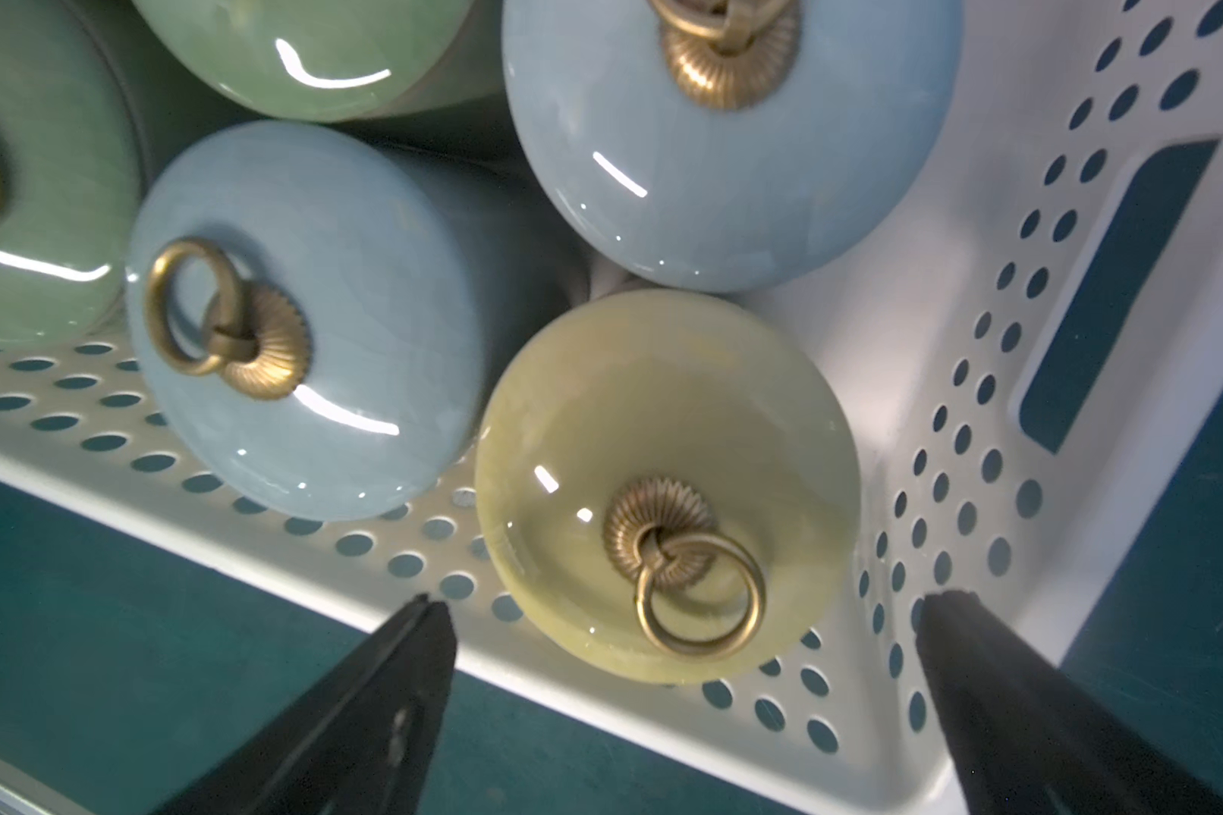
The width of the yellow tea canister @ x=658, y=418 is 0.08 m.
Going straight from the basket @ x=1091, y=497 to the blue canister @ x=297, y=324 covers 0.17 m.
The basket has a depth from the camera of 0.11 m.
